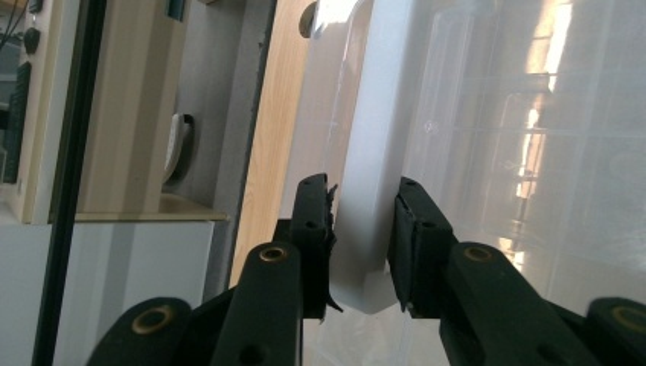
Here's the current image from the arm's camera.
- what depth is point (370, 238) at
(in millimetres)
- Somewhere near 93 mm.
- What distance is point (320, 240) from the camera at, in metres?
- Estimated at 0.080 m.
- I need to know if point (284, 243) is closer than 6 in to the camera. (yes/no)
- Yes
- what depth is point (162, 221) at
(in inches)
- The camera is 51.3 in from point (162, 221).
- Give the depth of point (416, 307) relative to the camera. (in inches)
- Somewhere near 3.2 in.
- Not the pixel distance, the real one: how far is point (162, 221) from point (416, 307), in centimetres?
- About 139.1 cm, straight-line.
